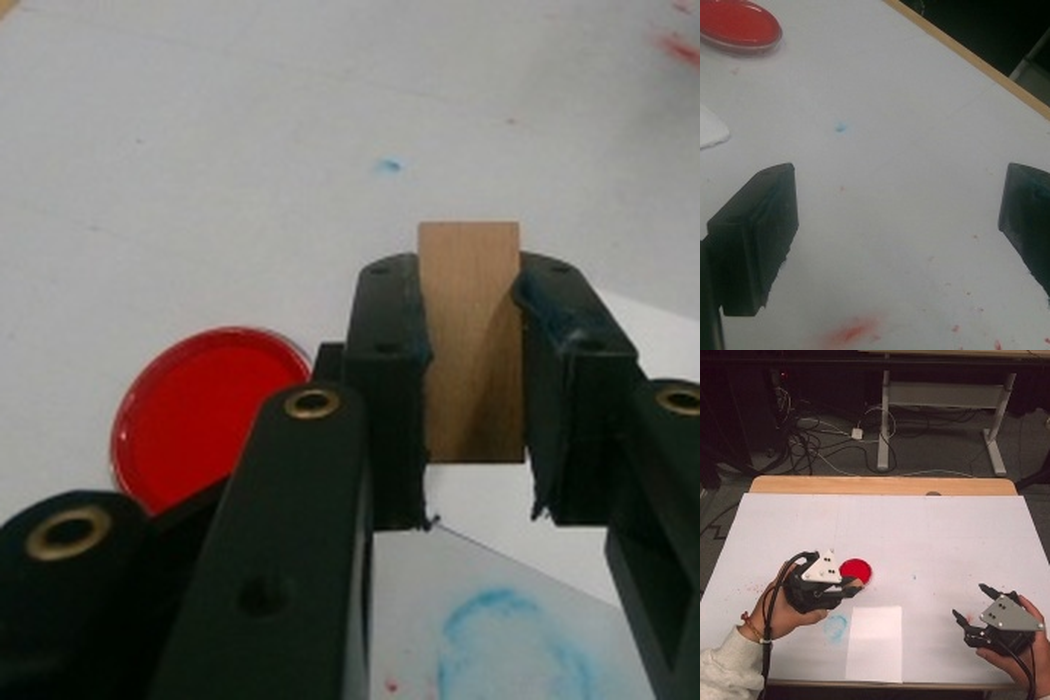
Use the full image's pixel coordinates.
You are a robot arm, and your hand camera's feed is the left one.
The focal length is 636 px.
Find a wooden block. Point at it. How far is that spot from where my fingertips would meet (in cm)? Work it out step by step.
Where the fingertips would meet: pixel (460, 323), depth ≈ 10.8 cm
Wooden block: pixel (471, 337), depth ≈ 10.2 cm
Ahead = object depth - fingertip depth = 10.2 - 10.8 = -0.6 cm
Right of the fingertips ≈ 0.2 cm
Down from the fingertips ≈ 0.2 cm
Total distance = √(ahead² + right² + down²) = √((-0.6)² + 0.2² + 0.2²) = 0.7 cm
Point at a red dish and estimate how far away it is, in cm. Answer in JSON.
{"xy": [199, 410], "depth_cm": 22.8}
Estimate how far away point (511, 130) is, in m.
0.287
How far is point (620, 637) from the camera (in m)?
0.193
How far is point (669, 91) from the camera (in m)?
0.287
